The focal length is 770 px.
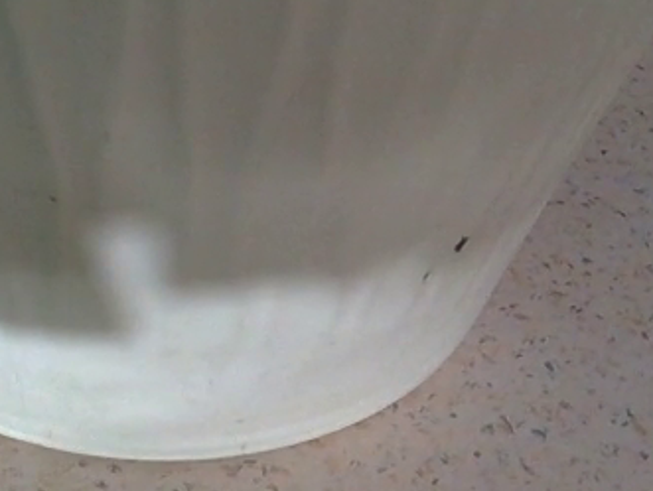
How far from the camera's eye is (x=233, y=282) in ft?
0.438

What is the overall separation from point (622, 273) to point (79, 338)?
195mm

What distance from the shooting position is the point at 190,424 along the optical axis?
0.540 ft

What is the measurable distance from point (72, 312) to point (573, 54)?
95 mm

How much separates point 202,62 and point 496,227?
76mm

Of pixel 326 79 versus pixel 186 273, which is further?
pixel 186 273

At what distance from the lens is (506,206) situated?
149 millimetres

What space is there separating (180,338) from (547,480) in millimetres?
111

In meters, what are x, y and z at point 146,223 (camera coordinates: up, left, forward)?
(0.003, 0.028, 0.121)

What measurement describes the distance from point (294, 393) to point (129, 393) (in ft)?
0.117

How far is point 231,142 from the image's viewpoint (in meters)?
0.111

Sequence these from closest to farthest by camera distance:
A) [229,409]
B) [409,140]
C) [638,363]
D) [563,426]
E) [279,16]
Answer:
[279,16]
[409,140]
[229,409]
[563,426]
[638,363]

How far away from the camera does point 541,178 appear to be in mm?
152

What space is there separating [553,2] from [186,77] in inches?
2.06

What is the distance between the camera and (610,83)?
0.141 metres

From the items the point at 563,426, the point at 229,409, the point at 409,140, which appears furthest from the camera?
the point at 563,426

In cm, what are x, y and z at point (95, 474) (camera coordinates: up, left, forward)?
(-5.4, 5.4, 17.4)

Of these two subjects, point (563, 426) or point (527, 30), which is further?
point (563, 426)

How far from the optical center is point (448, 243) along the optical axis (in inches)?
5.77

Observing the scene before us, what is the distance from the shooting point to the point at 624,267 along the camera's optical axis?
27.0 cm

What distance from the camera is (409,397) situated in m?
0.210

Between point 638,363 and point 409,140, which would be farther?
point 638,363

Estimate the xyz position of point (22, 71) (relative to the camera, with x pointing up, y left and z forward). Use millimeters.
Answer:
(23, 40, 101)
